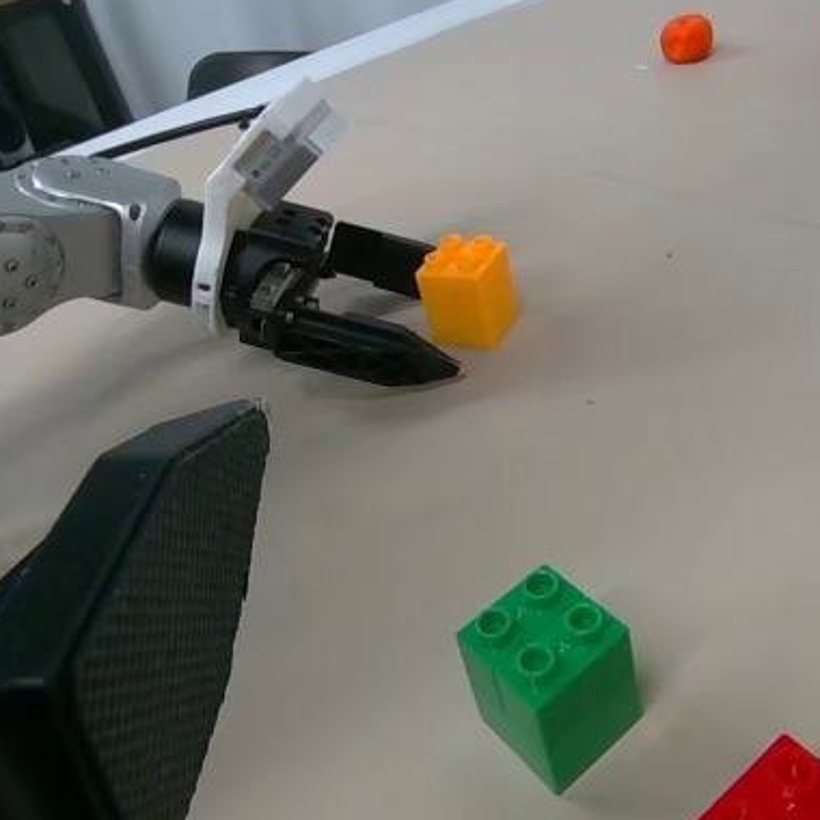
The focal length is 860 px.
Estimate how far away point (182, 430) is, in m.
0.08
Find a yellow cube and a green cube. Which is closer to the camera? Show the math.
Yellow cube: at (469, 290), depth ≈ 35.3 cm
Green cube: at (549, 670), depth ≈ 18.8 cm
Compare the depths: 18.8 < 35.3
Closer: green cube
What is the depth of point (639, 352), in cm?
34.4
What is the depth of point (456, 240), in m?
0.37
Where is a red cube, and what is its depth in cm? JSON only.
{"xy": [799, 812], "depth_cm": 15.6}
